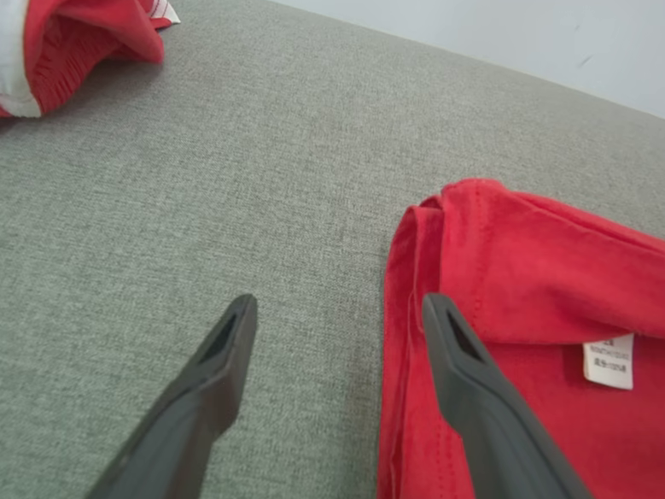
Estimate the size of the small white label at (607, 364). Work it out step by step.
Physical span: about 1.5 cm
Edges: (607, 385), (608, 340)
Span in the image = sqrt((608 - 607)^2 + (385 - 340)^2) = 45 px
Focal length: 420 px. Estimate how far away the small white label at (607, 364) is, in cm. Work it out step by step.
Distance from the camera = focal length * physical span / span in the image = 420 * 1.5 / 45 = 14.0 cm
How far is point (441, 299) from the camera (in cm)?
9.5
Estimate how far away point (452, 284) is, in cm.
11.8
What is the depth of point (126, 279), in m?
0.138
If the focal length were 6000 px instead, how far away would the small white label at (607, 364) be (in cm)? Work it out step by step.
Distance from the camera = focal length * physical span / span in the image = 6000 * 1.5 / 45 = 200.0 cm
